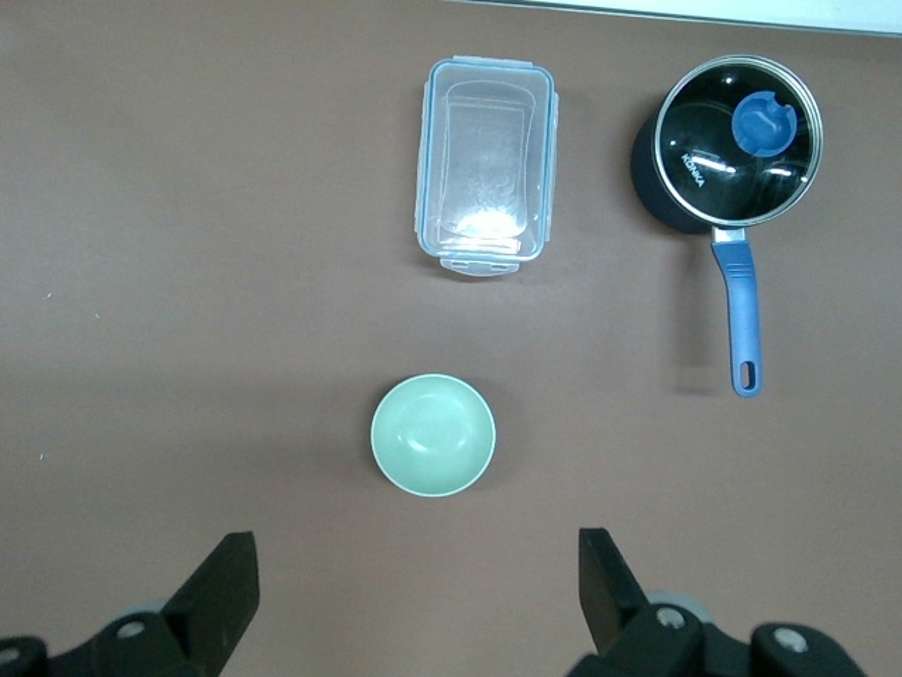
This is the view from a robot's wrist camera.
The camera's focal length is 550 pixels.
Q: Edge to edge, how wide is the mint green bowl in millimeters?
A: 135 mm
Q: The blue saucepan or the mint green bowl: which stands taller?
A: the blue saucepan
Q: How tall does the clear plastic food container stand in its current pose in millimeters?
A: 53 mm
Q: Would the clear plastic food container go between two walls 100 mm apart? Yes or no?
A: no
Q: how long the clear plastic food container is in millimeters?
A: 226 mm
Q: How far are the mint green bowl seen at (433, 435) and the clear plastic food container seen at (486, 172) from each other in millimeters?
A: 301 mm
